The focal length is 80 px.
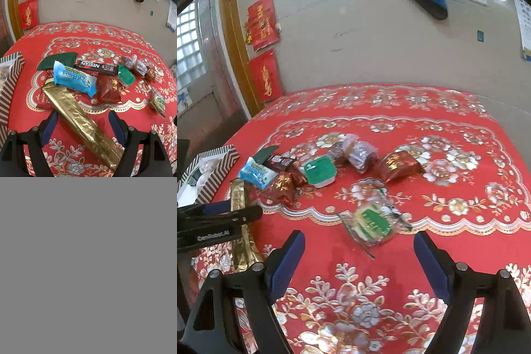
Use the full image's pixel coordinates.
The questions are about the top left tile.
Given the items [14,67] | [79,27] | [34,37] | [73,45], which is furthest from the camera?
[79,27]

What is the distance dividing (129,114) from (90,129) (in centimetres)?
9.4

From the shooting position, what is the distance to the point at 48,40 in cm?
25.3

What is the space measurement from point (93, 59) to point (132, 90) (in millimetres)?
123

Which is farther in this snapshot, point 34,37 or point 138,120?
point 34,37

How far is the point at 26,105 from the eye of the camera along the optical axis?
125 millimetres

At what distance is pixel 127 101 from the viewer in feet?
0.526

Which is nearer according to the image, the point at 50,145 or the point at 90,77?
the point at 50,145

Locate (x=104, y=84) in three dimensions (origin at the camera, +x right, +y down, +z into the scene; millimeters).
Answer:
(27, -8, 138)

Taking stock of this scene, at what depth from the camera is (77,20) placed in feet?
1.447

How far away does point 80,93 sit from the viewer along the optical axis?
155mm

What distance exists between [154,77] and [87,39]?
26.4cm

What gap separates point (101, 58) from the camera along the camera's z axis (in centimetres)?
22.2

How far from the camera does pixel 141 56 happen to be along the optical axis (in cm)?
28.0

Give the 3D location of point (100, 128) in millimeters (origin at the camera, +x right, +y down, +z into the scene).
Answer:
(21, 65, 127)

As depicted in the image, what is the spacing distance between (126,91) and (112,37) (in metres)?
0.286

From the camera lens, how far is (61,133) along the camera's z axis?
4.45 inches
